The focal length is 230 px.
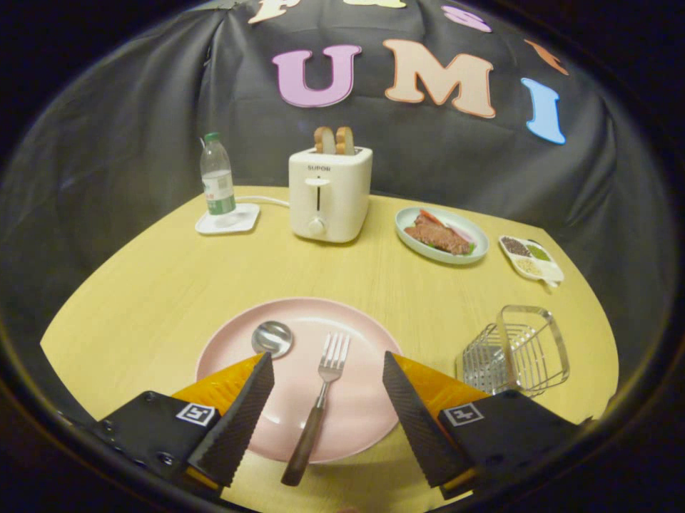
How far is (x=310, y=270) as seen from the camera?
1.211 ft

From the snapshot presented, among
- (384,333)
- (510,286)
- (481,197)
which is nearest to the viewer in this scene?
(384,333)

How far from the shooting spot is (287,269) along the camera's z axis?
1.206ft

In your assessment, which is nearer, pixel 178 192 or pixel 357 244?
pixel 357 244

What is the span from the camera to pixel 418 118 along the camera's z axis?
552 mm

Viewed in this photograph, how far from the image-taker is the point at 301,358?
230 mm

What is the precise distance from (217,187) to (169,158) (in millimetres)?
519

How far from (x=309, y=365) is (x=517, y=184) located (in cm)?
82.6

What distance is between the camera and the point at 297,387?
0.199 meters

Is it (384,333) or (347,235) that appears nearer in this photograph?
(384,333)

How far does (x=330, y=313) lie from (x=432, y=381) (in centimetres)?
18.5

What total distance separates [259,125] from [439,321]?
0.821 m

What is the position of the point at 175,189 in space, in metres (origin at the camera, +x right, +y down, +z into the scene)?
(-0.645, -0.308, 0.706)

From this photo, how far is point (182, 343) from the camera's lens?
0.228 m

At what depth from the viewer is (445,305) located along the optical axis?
12.49 inches

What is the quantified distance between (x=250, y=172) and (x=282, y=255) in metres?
0.556

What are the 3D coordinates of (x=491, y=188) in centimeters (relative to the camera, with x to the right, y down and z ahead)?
(49.1, -26.3, 62.8)

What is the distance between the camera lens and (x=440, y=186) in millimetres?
679

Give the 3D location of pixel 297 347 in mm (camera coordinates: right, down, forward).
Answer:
(-51, 117, 240)

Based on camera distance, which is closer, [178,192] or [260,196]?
[260,196]

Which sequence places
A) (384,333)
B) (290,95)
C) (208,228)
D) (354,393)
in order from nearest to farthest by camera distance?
(354,393) → (384,333) → (208,228) → (290,95)

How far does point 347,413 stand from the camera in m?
0.176

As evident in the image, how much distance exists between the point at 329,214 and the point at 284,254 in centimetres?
11.2
